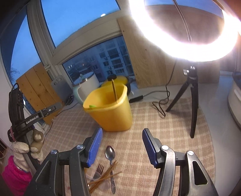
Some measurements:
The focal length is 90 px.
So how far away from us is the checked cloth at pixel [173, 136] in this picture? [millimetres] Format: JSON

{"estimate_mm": 255}

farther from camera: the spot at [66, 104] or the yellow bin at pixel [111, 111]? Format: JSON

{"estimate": "spot at [66, 104]"}

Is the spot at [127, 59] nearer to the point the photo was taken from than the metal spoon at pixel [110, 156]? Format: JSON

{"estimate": false}

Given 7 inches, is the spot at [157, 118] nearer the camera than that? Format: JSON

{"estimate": false}

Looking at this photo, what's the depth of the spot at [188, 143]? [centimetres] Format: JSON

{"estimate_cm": 21.4}

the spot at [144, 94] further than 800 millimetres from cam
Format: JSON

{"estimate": false}

